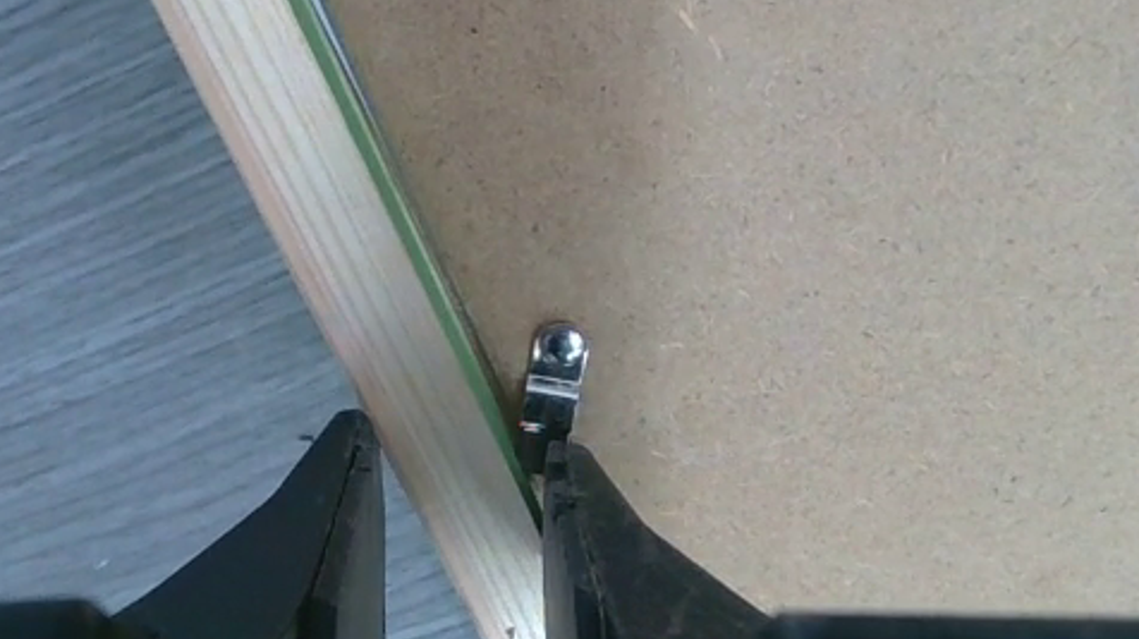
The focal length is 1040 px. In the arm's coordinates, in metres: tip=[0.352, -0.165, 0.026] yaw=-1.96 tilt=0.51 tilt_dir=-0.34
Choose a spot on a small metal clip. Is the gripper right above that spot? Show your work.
Small metal clip: pixel (558, 360)
Going straight down, the gripper lands at: (475, 464)
Offset right in the image ≈ 0.011 m
Offset up in the image ≈ 0.014 m
Image right, in the arm's axes = (cos(yaw), sin(yaw)) = (cos(-1.96), sin(-1.96)) = (-0.379, -0.925)
Image up, in the arm's axes = (-sin(yaw), cos(yaw)) = (0.925, -0.379)
Move = offset right × image right + offset up × image up = 0.011 × (-0.379, -0.925) + 0.014 × (0.925, -0.379) = (0.009, -0.015) m
Goal = tip + move = (0.352, -0.165) + (0.009, -0.015) = (0.361, -0.180) m
Length of the move = √(0.009² + (-0.015)²) = 0.017 m
Lined up (within 0.02 m)? 0.017 < 0.02, so yes
